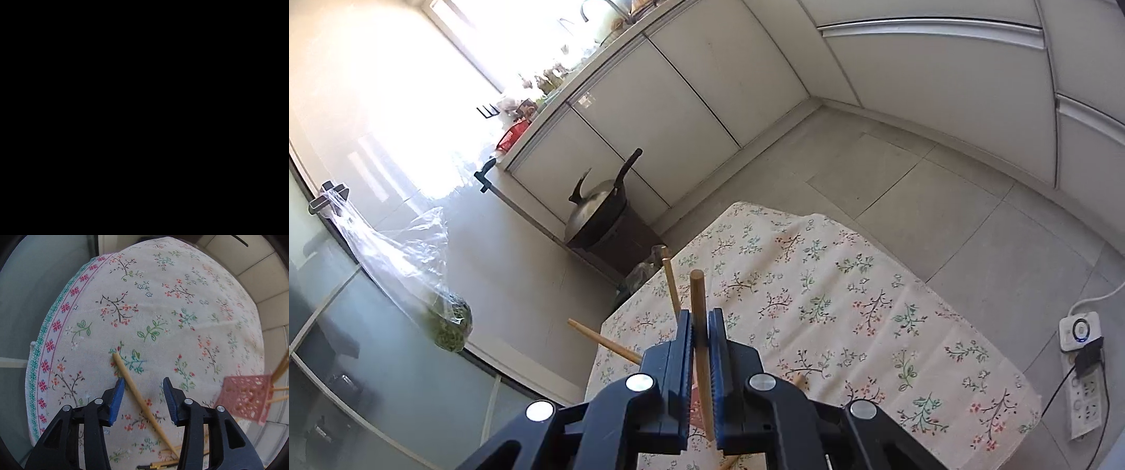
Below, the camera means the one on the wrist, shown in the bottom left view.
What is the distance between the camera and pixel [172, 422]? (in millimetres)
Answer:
That's 141 mm.
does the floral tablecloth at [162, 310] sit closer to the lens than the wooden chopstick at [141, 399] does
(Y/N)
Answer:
N
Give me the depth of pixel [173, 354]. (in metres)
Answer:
It's 0.150 m away.
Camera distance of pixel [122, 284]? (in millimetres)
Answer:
Around 144 mm.
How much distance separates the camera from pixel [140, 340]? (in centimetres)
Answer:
14.3 cm, roughly.
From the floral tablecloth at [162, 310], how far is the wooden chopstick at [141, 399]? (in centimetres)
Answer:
Around 12.4 cm, point to point.
